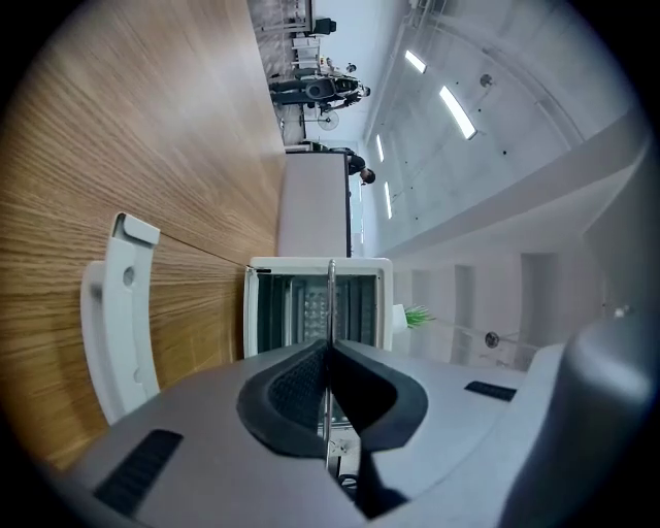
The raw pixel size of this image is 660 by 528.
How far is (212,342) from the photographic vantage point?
0.542ft

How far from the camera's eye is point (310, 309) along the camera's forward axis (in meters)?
0.466

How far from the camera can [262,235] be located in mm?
355

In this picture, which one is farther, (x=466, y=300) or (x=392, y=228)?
(x=392, y=228)

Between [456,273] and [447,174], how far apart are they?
2.021m

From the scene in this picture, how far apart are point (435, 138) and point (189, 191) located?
14.680 ft

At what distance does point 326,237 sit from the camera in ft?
1.660

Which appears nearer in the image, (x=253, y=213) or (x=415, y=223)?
(x=253, y=213)

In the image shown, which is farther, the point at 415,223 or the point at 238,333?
the point at 415,223

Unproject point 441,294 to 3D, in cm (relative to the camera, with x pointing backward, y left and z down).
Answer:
(-281.7, -245.3, 61.4)

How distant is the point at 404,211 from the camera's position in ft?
13.179

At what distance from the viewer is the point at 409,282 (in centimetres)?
384.0

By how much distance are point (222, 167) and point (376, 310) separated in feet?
1.060

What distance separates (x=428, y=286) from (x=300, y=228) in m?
3.721

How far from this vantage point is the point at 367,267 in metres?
0.244

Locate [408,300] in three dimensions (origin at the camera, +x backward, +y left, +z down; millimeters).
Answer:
(-3849, -2240, 950)

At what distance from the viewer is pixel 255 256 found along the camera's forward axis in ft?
1.036

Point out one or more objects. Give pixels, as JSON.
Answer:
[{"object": "rack", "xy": [331, 293]}]
